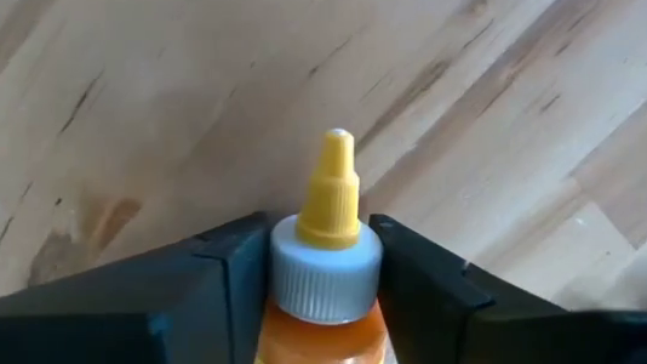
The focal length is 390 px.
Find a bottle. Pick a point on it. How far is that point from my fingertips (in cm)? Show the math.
Where the fingertips would meet: pixel (325, 229), depth ~ 10.9 cm
Bottle: pixel (324, 335), depth ~ 8.8 cm
Forward = object depth - fingertip depth = 8.8 - 10.9 = -2.1 cm
Right of the fingertips ~ -0.2 cm
Down from the fingertips ~ 2.0 cm
Total distance = sqrt(forward**2 + right**2 + down**2) = sqrt((-2.1)**2 + (-0.2)**2 + 2.0**2) = 2.9 cm
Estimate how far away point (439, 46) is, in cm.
9.3
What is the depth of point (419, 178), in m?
0.10
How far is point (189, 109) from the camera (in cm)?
8.9
